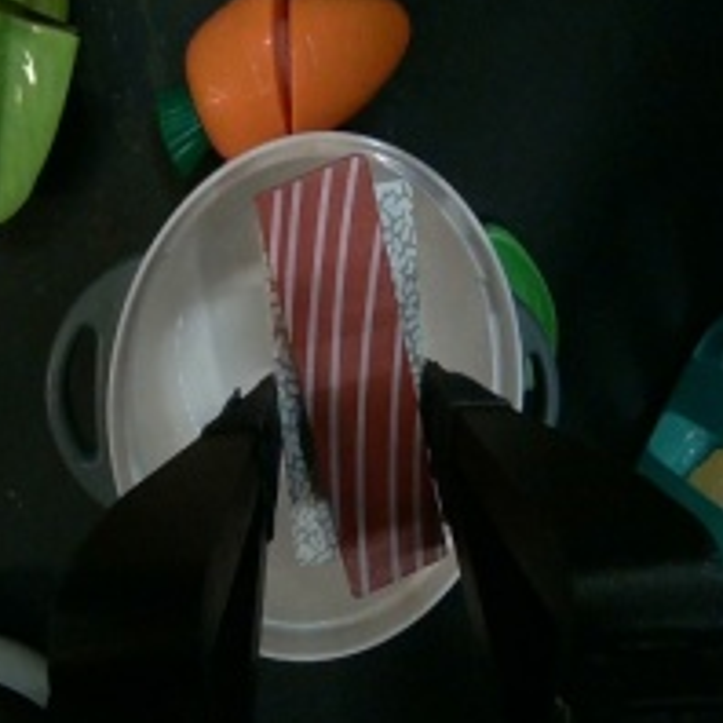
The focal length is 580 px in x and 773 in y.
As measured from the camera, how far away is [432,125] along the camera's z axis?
20.0cm

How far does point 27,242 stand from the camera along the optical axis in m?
0.180

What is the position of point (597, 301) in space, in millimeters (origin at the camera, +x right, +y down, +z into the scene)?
(91, -18, 229)

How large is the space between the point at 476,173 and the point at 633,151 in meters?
0.063

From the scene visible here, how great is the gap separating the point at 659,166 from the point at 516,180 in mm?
59

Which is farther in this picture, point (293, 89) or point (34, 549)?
point (34, 549)

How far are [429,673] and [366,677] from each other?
1.08 inches

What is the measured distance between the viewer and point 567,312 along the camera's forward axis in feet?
0.745

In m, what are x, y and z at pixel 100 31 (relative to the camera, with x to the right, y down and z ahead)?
(-0.082, -0.078, 0.171)

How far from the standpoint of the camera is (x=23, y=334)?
0.186m

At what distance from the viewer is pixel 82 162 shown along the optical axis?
0.585ft

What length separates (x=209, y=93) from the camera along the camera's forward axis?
0.153 m

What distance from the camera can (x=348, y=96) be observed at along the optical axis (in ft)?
0.536

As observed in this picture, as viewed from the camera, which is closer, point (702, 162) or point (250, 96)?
point (250, 96)

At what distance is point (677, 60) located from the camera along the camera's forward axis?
21.7 cm

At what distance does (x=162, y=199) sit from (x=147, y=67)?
3.1 centimetres

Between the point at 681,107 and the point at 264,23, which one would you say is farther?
the point at 681,107
